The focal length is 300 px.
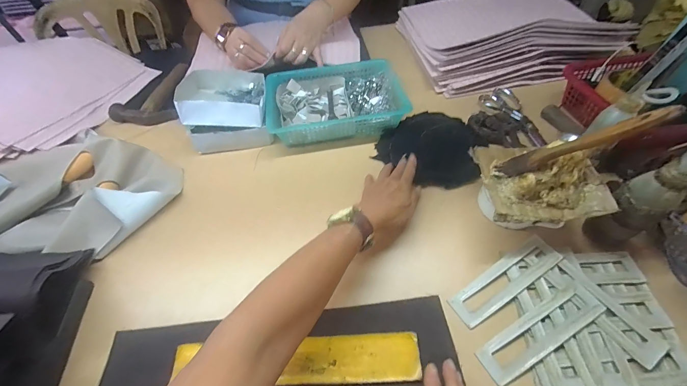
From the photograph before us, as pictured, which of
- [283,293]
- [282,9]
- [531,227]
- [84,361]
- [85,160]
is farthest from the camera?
[282,9]

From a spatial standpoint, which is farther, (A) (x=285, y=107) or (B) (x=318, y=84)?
(B) (x=318, y=84)

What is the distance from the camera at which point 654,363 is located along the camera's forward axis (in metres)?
0.308

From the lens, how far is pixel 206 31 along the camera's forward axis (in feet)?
2.504

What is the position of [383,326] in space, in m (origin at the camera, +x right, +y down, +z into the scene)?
(0.048, 0.161, 0.358)

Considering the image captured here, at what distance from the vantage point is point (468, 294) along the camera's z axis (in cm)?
36.4

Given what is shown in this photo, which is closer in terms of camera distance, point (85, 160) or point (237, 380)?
point (237, 380)

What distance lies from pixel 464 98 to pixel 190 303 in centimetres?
58.9

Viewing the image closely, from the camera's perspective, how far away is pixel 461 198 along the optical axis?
0.449 meters

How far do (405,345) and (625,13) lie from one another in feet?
5.583

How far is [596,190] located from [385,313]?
28.9 centimetres

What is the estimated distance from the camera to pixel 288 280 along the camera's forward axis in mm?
265

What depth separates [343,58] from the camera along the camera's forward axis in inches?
24.96

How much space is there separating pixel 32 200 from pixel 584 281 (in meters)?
0.769

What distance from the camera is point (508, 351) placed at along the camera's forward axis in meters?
0.327

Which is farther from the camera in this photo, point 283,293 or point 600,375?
point 600,375

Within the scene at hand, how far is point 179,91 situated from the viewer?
52.1 cm

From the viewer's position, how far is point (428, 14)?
744mm

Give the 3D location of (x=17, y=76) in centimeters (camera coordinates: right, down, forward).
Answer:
(-90.9, -32.6, 82.9)

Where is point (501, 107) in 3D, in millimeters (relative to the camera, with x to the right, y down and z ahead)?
(297, -160, 558)

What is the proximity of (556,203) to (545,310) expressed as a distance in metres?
0.126

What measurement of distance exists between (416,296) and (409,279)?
0.022 m

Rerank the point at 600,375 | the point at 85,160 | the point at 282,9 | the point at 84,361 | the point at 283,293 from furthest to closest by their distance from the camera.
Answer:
1. the point at 282,9
2. the point at 85,160
3. the point at 84,361
4. the point at 600,375
5. the point at 283,293
